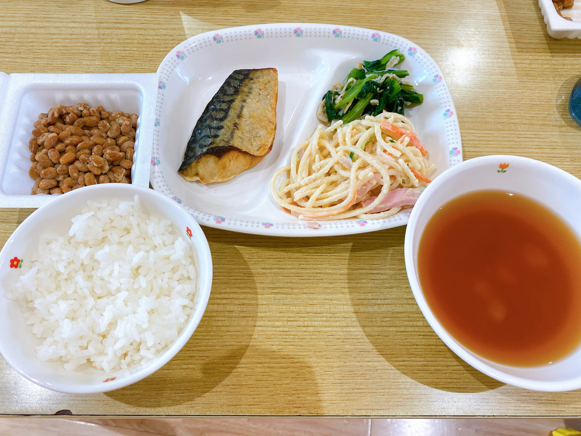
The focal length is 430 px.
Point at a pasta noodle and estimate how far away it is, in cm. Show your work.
Location: (352, 169)
Endpoints: (272, 195), (423, 148)
Size in pixels = √((423 - 272)² + (195 - 148)²) = 158 px
Actual size ≈ 10.6 cm
Depth = focal length · actual size / size in pixels = 430 · 10.6 / 158 = 28.8 cm
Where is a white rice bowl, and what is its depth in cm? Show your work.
Location: (108, 289)
Endpoints: (33, 332), (186, 242)
Size in pixels = √((186 - 33)² + (332 - 242)²) = 178 px
Actual size ≈ 9.3 cm
Depth = focal length · actual size / size in pixels = 430 · 9.3 / 178 = 22.5 cm
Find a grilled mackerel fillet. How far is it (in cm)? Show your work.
Location: (233, 127)
Endpoints: (193, 181), (274, 68)
Size in pixels = √((274 - 193)² + (181 - 68)²) = 139 px
Actual size ≈ 9.8 cm
Depth = focal length · actual size / size in pixels = 430 · 9.8 / 139 = 30.3 cm
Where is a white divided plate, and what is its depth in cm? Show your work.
Location: (294, 116)
Endpoints: (155, 139), (445, 86)
Size in pixels = √((445 - 155)² + (139 - 86)²) = 295 px
Actual size ≈ 21.8 cm
Depth = focal length · actual size / size in pixels = 430 · 21.8 / 295 = 31.8 cm
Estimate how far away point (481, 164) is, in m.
0.227
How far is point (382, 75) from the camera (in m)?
0.314
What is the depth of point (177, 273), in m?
0.232
